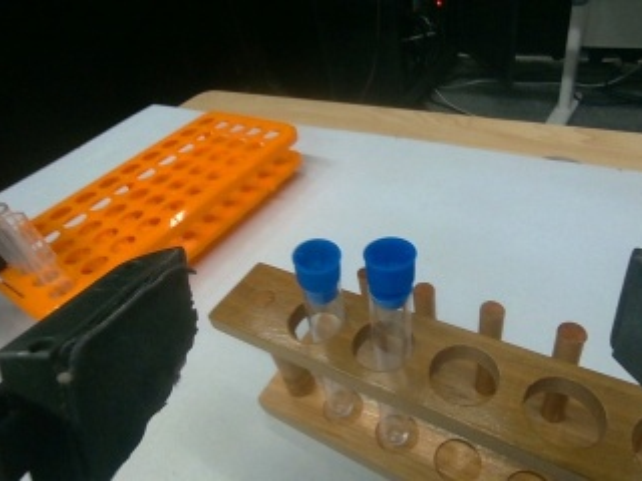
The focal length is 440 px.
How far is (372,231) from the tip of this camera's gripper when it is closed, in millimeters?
226

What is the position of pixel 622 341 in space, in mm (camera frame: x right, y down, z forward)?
(55, 19, 75)

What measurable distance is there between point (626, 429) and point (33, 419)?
5.46 inches

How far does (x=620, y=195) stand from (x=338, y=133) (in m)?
0.274

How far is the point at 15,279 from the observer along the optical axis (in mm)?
304

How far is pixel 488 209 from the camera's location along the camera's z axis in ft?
1.066

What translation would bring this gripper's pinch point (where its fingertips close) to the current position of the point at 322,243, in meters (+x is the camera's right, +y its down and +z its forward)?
(-0.017, -0.005, 0.038)

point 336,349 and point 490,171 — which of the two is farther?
point 490,171

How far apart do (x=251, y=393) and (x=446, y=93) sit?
1.899 m

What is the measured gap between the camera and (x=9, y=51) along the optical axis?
1045mm

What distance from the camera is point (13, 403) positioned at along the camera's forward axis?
59 millimetres

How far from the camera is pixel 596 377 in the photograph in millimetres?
128

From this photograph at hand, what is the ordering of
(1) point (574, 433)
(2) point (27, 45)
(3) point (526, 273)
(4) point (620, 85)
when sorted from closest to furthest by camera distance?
(1) point (574, 433), (3) point (526, 273), (2) point (27, 45), (4) point (620, 85)

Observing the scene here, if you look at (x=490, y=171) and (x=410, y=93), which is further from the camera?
(x=410, y=93)

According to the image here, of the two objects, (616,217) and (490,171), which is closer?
(616,217)

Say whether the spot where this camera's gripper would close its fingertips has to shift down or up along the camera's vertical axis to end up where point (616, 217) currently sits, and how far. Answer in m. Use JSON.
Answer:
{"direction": "up", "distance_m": 0.023}

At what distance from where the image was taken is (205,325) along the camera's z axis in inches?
11.82

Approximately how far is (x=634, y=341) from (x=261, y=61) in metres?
1.691

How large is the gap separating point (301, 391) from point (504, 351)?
0.115 meters

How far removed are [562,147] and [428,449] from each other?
1.085 ft

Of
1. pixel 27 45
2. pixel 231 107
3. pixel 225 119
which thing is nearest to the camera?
pixel 225 119

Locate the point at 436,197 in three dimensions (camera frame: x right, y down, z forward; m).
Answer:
(0.095, -0.035, 0.350)

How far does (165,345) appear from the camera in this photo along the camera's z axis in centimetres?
7.9

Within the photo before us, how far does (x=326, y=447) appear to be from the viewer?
21.9 centimetres

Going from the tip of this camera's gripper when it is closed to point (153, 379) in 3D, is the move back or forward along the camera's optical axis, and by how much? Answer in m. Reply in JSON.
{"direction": "back", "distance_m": 0.035}

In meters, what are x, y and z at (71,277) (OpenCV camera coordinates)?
(-0.157, 0.023, 0.288)

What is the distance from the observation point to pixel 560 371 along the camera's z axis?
0.435 ft
